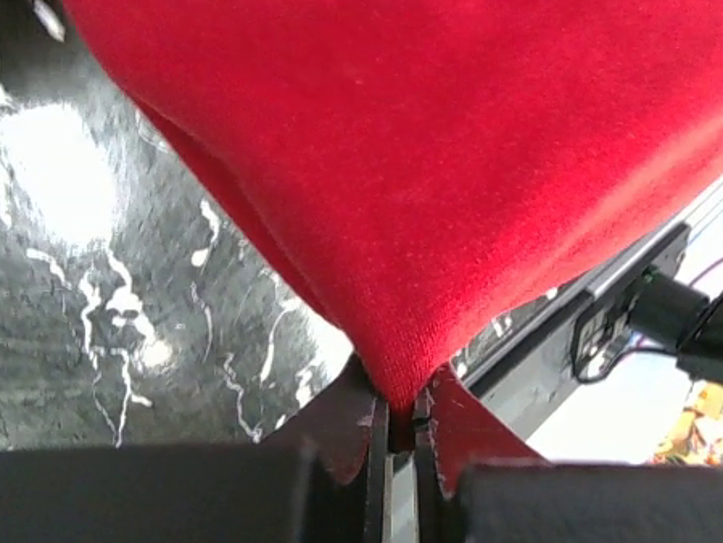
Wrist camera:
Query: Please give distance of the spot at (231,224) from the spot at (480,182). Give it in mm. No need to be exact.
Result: 131
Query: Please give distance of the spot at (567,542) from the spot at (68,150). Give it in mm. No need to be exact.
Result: 194
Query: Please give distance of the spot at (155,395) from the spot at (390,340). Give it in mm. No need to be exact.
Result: 172
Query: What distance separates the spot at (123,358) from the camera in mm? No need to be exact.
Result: 241
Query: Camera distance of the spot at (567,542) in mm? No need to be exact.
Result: 38
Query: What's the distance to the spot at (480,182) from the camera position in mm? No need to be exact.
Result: 142
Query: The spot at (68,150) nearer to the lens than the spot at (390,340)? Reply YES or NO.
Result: NO.
